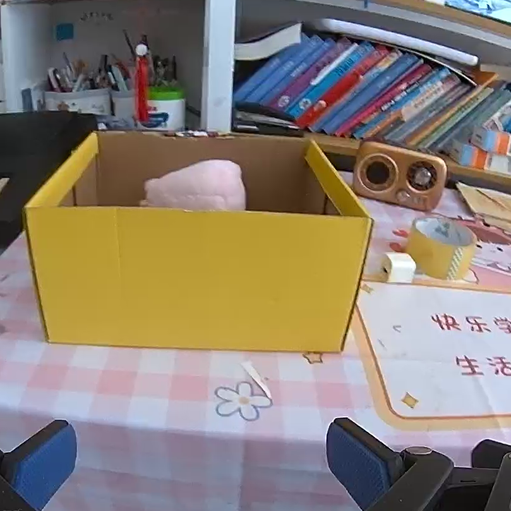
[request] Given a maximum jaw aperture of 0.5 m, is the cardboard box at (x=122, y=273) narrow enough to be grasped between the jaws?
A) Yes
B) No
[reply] A
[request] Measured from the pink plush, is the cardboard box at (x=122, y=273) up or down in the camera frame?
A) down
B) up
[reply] A
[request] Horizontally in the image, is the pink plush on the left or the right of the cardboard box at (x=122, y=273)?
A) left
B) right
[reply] B
